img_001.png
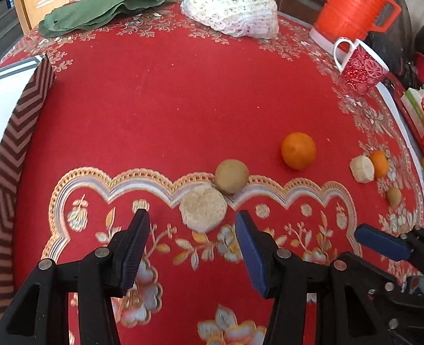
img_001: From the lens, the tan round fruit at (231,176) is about 134 mm away.
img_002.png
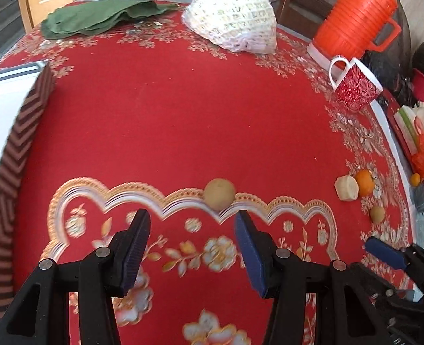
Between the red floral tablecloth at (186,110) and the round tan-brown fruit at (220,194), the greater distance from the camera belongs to the red floral tablecloth.
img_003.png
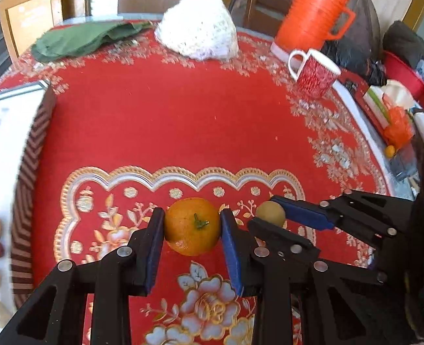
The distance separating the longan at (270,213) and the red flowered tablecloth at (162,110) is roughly 183 mm.
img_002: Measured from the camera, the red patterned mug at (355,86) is 271 mm away.
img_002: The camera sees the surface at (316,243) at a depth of 174 mm.
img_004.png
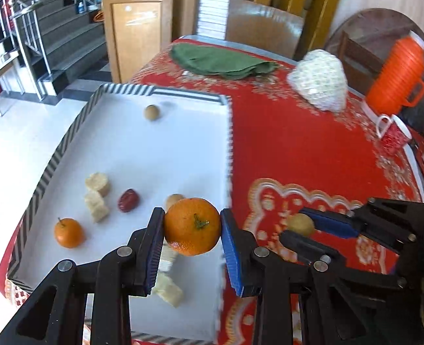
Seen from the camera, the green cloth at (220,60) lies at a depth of 416 mm.
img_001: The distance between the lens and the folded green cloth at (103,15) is 209 mm.
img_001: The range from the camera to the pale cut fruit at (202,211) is 123 mm.
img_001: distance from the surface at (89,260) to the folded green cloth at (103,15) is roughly 343 mm
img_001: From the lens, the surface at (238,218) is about 117 mm away.
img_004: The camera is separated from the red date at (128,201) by 202 mm.
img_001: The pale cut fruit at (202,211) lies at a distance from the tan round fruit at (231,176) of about 31 mm.
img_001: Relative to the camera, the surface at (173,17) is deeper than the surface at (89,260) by 195 mm.
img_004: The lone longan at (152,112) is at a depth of 283 mm.
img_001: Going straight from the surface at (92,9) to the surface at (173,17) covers 145 mm.
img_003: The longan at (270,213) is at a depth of 147 mm.
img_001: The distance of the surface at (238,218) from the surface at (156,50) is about 215 mm.
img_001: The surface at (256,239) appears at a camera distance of 92 mm.
